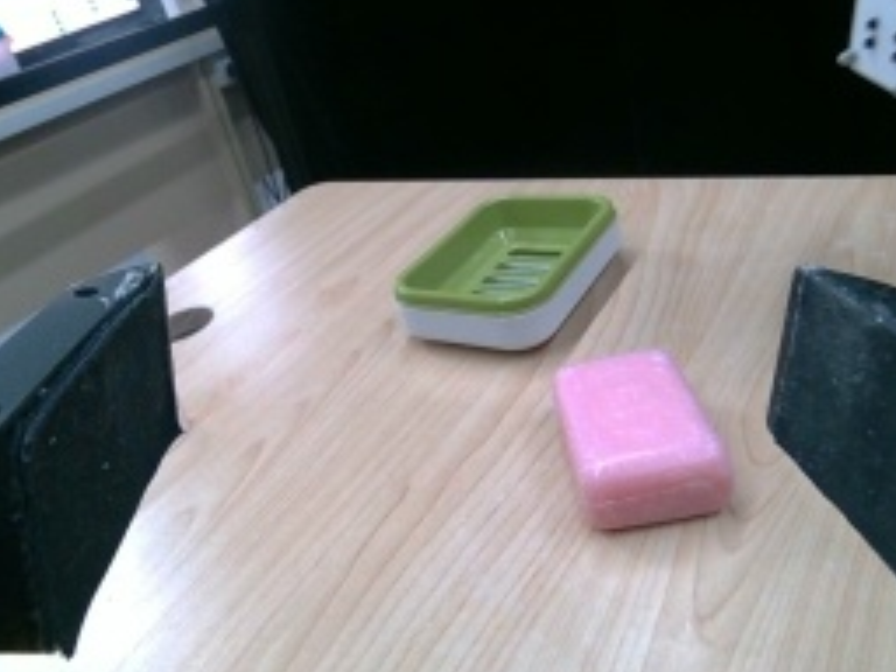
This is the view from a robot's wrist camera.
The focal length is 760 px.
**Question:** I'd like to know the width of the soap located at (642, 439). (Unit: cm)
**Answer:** Approx. 5.2 cm.

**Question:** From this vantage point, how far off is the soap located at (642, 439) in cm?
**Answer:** Approx. 27.9 cm.

